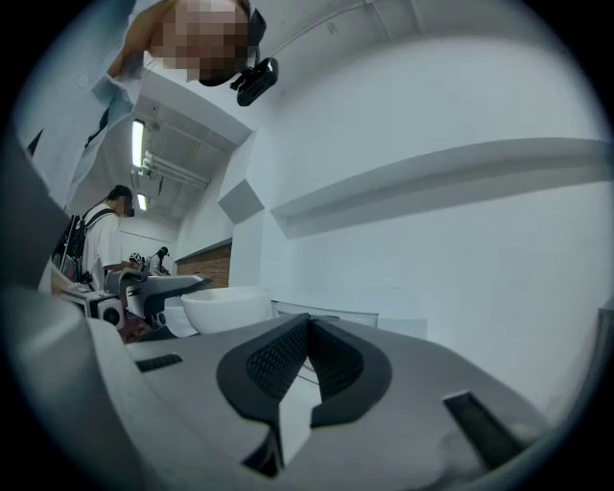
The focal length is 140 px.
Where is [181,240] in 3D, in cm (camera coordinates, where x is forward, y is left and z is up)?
(318.8, 342.4, 8.7)

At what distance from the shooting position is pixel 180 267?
3.348 metres

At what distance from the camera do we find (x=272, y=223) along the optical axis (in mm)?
822

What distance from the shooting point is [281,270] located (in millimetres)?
813

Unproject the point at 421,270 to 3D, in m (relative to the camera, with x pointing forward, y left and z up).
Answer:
(0.456, -0.424, -0.103)

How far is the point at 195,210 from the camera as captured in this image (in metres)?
2.573

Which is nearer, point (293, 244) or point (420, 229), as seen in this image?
point (420, 229)

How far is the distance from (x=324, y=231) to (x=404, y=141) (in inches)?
21.18

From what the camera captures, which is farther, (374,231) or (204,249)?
(204,249)

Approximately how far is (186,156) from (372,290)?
10.921 feet

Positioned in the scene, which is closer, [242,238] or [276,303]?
[276,303]

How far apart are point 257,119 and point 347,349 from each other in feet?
4.677

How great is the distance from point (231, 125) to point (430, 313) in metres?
1.562

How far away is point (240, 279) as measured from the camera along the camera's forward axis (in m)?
0.824

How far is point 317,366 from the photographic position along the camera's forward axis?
8.8 cm

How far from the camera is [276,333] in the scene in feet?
0.246

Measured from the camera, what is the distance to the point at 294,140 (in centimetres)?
82.5
